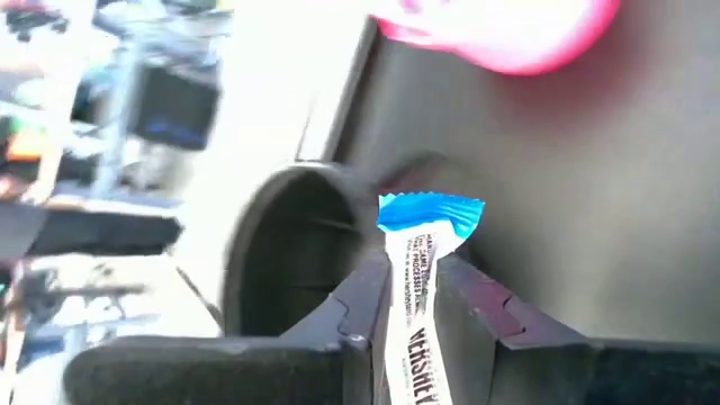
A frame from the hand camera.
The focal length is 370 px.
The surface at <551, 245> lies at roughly twenty-five centimetres from the camera.
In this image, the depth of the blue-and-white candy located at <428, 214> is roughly ten centimetres.
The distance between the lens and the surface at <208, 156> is two hundred fifty-nine centimetres.
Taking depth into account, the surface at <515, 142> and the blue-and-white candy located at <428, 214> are twenty-one centimetres apart.
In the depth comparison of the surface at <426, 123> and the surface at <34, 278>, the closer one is the surface at <426, 123>.
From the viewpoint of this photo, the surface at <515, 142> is twenty-eight centimetres away.
